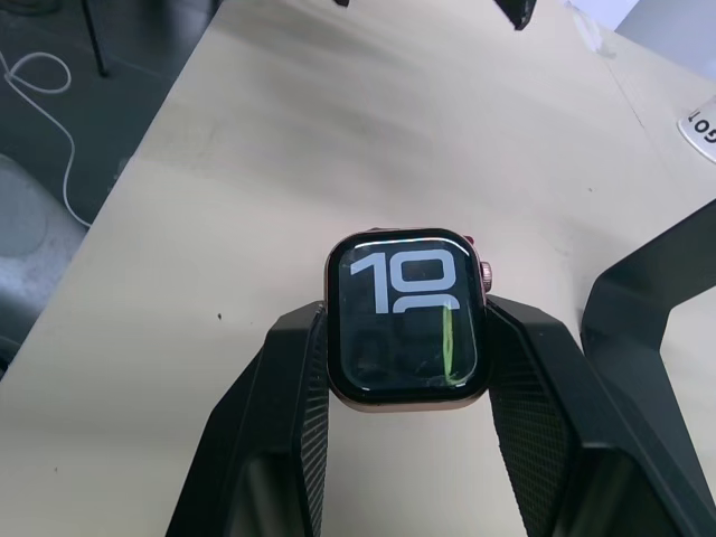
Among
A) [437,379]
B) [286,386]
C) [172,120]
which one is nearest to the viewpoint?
[286,386]

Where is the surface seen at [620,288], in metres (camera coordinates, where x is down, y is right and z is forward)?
(0.010, 0.142, 0.237)

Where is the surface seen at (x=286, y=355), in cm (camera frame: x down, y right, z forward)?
(1.4, -1.2, 7.3)

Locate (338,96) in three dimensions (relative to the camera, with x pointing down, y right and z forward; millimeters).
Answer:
(-104, -13, 263)

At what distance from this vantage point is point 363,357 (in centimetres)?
8.9

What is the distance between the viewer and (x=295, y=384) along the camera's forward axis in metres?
0.07

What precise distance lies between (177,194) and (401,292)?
12.8 centimetres

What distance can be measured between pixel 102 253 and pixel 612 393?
0.16 m

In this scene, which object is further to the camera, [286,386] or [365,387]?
[365,387]

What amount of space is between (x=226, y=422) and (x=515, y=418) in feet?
0.16

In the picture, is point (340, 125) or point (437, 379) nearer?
point (437, 379)

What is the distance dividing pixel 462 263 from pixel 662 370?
203 mm

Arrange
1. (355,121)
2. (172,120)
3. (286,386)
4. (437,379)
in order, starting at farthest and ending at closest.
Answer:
(355,121), (172,120), (437,379), (286,386)

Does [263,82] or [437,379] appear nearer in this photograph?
[437,379]

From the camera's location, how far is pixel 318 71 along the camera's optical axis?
0.891 ft

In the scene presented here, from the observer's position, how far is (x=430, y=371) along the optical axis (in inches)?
3.41

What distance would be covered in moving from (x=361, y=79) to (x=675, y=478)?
27.7 centimetres

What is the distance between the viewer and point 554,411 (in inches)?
2.37

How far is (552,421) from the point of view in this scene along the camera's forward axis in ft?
0.20

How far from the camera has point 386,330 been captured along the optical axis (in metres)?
0.09

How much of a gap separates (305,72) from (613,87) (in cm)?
39.1

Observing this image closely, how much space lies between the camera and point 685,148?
1.488 feet

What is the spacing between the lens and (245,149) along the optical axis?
212 millimetres
